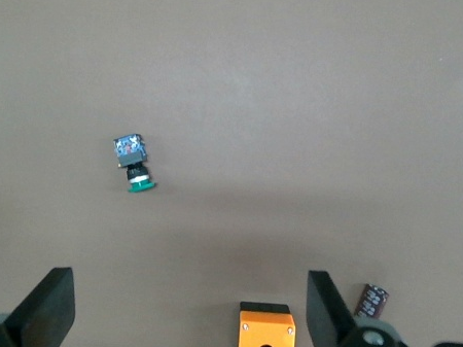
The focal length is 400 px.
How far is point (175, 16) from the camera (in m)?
0.574
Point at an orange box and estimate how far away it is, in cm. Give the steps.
Location: (266, 326)
Edges: (239, 340), (295, 344)
Span in pixels = sqrt((295 - 239)^2 + (344 - 340)^2) = 56 px
True span: about 7.2 cm
Depth = focal length * true span / span in pixels = 400 * 7.2 / 56 = 51.4 cm
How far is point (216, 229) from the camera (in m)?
0.577
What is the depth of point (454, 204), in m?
0.565
